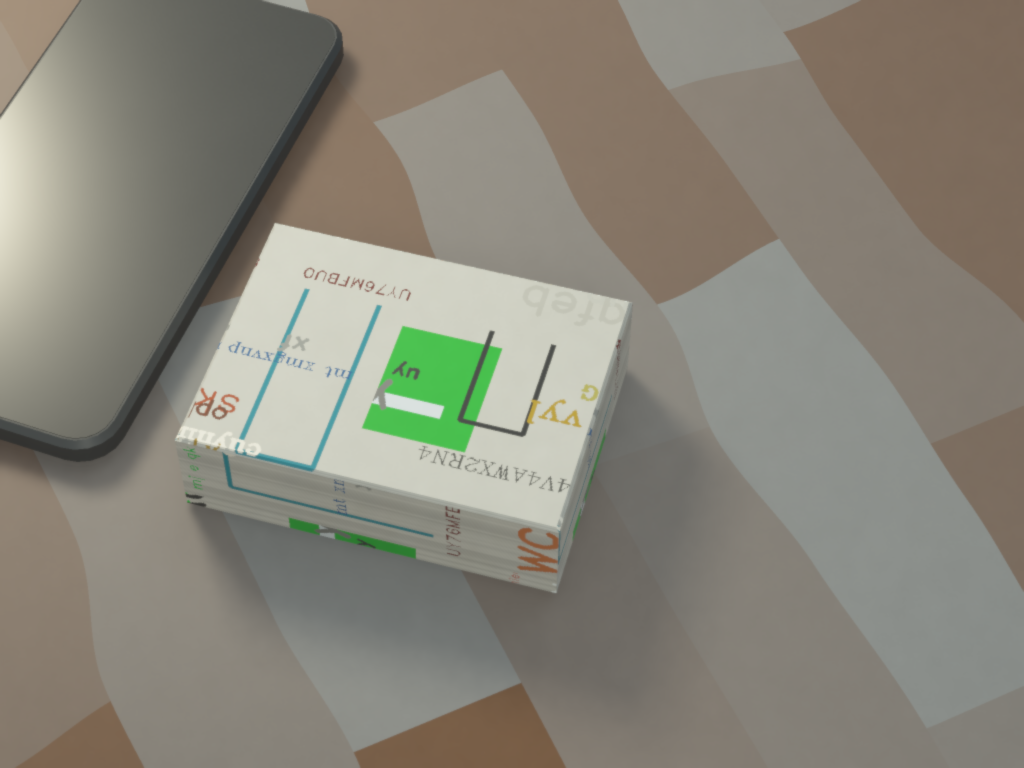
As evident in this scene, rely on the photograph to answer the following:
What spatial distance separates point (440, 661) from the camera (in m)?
0.480

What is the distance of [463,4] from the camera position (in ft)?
1.979

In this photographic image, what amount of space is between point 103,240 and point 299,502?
9.6cm

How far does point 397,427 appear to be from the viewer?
1.591 ft

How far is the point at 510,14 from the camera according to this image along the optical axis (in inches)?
23.67

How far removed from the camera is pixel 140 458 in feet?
1.678

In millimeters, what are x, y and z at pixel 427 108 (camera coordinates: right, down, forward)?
(-22, -73, 580)

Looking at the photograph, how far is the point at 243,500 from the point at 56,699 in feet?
0.198

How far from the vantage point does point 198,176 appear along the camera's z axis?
55.3cm

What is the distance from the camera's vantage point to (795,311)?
0.539 meters

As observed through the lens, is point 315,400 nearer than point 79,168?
Yes

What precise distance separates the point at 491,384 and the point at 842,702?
0.104 m

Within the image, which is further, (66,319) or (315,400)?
(66,319)

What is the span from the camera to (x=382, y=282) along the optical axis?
0.510 metres

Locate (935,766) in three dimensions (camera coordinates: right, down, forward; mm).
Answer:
(90, 81, 465)

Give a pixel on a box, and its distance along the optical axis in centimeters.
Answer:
(408, 406), 48.8 centimeters

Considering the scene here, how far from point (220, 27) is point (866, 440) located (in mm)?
206

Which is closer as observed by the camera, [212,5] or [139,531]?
[139,531]
